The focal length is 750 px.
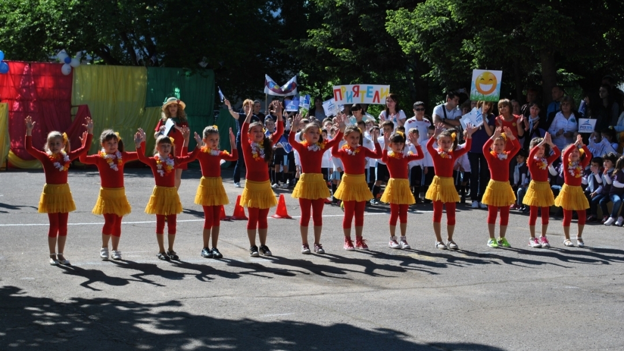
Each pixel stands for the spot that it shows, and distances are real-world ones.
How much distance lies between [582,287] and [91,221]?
304 inches

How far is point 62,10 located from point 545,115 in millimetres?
15274

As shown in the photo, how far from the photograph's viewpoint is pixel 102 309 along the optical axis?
6809 mm

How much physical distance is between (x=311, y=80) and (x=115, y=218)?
700 inches

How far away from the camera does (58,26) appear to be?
77.5 feet

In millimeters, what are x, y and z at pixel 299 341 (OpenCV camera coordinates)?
(-103, 1315, 5969)

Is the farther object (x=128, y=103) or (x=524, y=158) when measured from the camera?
(x=128, y=103)

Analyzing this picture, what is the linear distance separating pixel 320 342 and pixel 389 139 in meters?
5.13

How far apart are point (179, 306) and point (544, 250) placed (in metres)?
5.65

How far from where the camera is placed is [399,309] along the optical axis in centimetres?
707

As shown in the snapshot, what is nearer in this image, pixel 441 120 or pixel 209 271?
pixel 209 271

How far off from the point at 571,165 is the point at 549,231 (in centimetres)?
164

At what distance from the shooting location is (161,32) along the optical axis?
76.2 ft

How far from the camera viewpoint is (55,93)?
22047 mm

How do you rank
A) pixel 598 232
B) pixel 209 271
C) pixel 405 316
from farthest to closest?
pixel 598 232 > pixel 209 271 > pixel 405 316

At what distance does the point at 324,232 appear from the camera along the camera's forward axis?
1169 centimetres

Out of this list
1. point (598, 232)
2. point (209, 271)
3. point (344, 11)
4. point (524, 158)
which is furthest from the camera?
point (344, 11)

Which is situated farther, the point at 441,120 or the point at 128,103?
the point at 128,103

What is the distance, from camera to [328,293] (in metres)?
7.67

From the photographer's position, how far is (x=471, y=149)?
14859 mm

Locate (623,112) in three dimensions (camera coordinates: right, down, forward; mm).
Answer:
(6107, -1242, 14797)

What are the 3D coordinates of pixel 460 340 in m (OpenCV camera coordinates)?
(1.19, 1.33, 6.07)

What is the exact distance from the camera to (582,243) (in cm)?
1084
